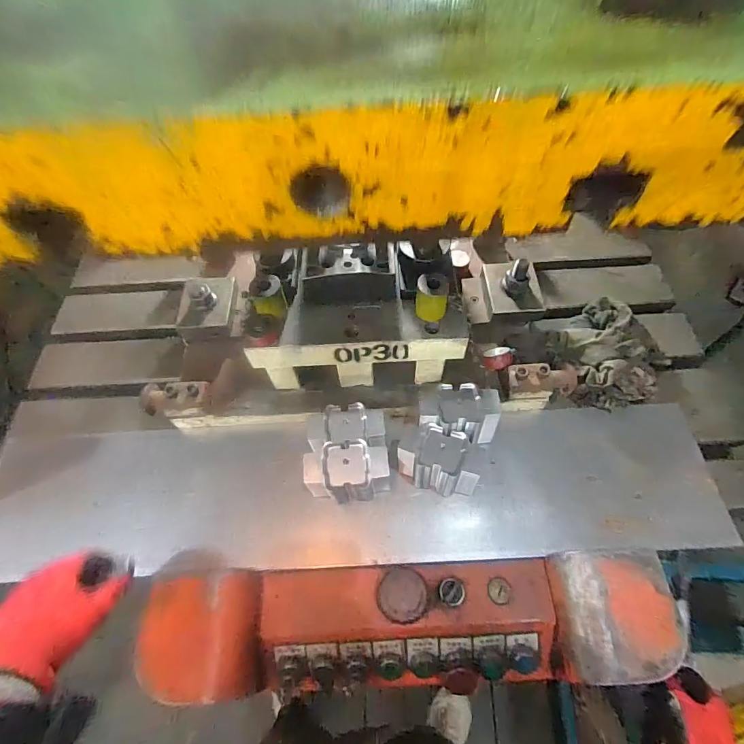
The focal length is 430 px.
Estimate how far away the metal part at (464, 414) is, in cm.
58.0
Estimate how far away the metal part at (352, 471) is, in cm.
55.6
